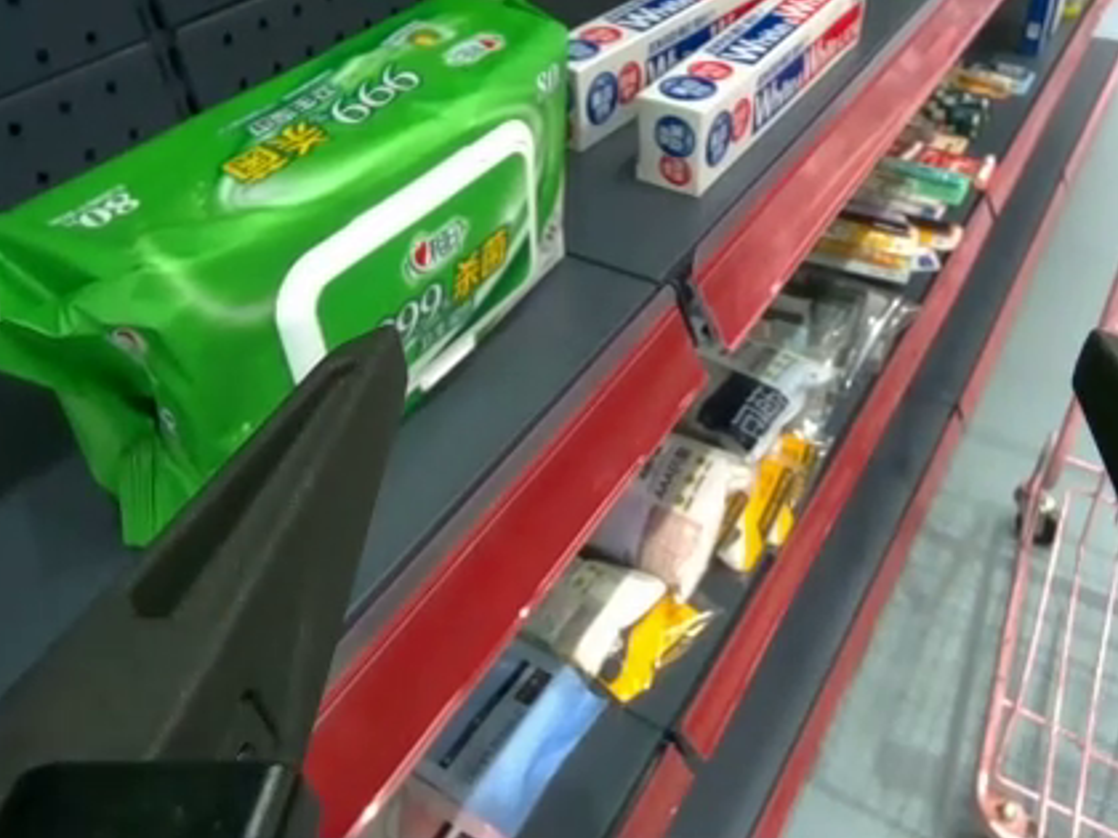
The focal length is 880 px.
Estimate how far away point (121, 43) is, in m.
0.451
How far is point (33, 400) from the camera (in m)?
0.342
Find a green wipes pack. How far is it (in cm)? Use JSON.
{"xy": [286, 219], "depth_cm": 23.5}
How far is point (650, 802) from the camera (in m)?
0.646
